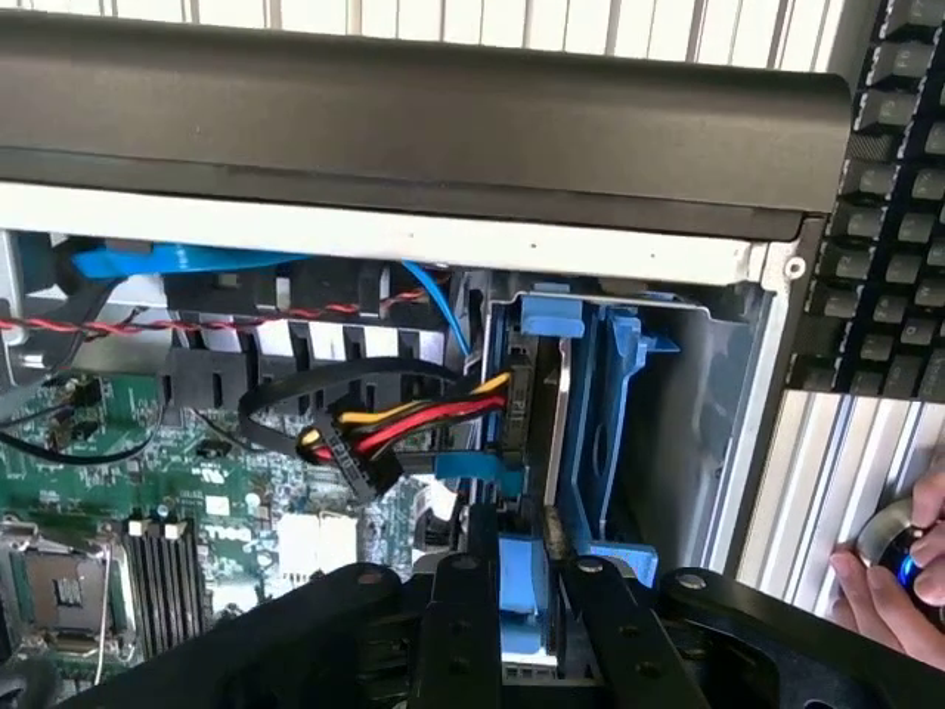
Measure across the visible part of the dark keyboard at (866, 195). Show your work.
Real span: about 15.7 cm
Endpoints: (866, 58), (866, 395)
Apparent span = 395 - 58 = 337 px
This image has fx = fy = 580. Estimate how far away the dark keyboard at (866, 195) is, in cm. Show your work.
Distance from the camera = focal length * real span / apparent span = 580 * 15.7 / 337 = 27.0 cm
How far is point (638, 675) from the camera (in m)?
0.075
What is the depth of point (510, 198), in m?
0.133
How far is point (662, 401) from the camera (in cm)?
21.5
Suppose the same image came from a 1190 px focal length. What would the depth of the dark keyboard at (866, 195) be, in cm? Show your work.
Distance from the camera = focal length * real span / apparent span = 1190 * 15.7 / 337 = 55.4 cm
